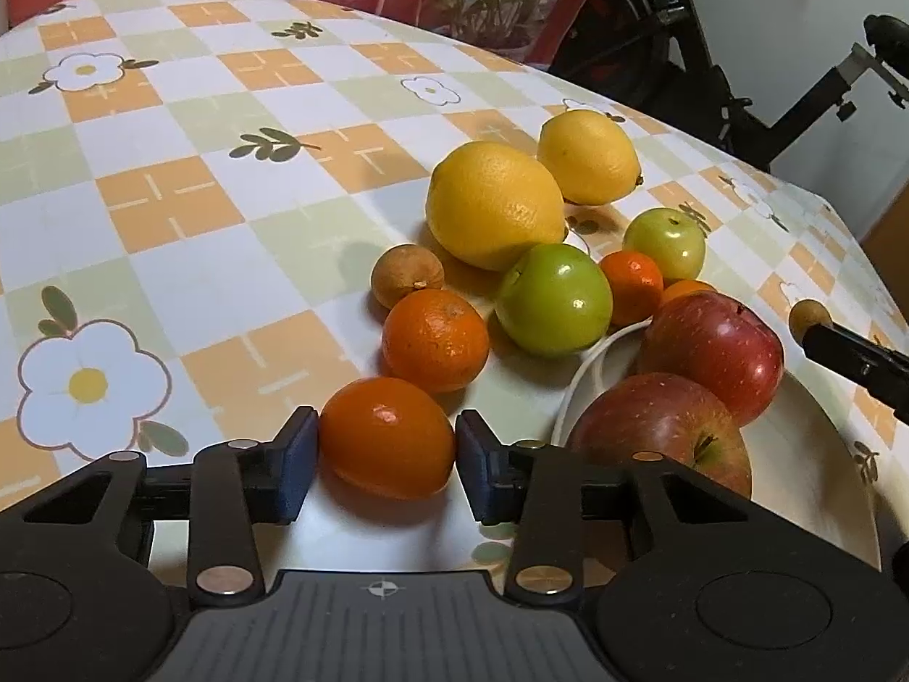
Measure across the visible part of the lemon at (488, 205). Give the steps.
True size ≈ 5.9 cm
Edges: (432, 233), (551, 174)
Size in pixels = √((551 − 432)² + (233 − 174)²) = 133 px
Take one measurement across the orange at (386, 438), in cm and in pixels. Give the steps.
True size ≈ 3.3 cm
Edges: (381, 495), (392, 378)
Size in pixels = √((392 − 381)² + (495 − 378)²) = 118 px
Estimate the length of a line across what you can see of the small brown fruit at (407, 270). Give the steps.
True size ≈ 2.9 cm
Edges: (370, 286), (438, 258)
Size in pixels = √((438 − 370)² + (286 − 258)²) = 74 px
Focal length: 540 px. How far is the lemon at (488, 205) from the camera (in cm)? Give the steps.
Depth = focal length × true size / size in pixels = 540 × 5.9 / 133 = 24.0 cm
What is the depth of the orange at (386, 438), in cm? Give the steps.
Depth = focal length × true size / size in pixels = 540 × 3.3 / 118 = 15.1 cm
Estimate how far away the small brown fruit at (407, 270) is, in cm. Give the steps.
Depth = focal length × true size / size in pixels = 540 × 2.9 / 74 = 21.2 cm
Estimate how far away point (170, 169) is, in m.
0.25
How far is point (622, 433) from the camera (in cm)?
13.7
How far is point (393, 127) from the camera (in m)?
0.32
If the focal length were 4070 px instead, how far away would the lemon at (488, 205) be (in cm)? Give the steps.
Depth = focal length × true size / size in pixels = 4070 × 5.9 / 133 = 180.5 cm
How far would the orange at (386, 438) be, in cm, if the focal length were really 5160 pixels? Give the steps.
Depth = focal length × true size / size in pixels = 5160 × 3.3 / 118 = 144.3 cm
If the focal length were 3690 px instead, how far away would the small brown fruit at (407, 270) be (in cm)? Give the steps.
Depth = focal length × true size / size in pixels = 3690 × 2.9 / 74 = 144.6 cm
